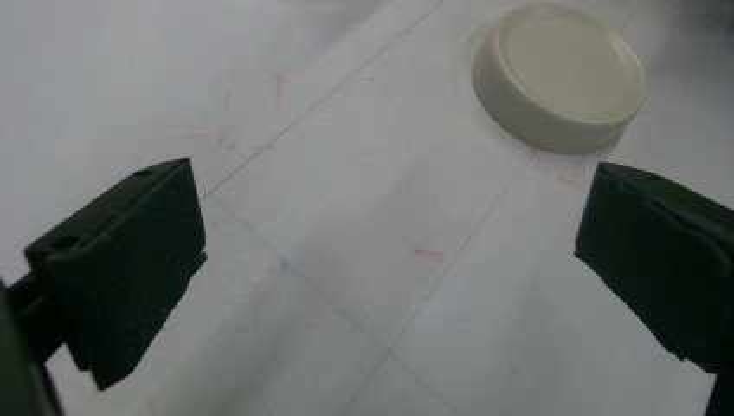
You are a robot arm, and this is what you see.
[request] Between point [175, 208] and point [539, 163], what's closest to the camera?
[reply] point [175, 208]
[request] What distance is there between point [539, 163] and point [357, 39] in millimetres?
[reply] approx. 112 mm
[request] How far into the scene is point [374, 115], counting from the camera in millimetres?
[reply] approx. 178 mm
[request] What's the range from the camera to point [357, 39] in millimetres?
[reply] approx. 197 mm
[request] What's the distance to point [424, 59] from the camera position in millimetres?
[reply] approx. 197 mm
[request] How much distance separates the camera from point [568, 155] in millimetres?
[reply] approx. 185 mm
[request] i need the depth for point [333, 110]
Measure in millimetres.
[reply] approx. 176 mm
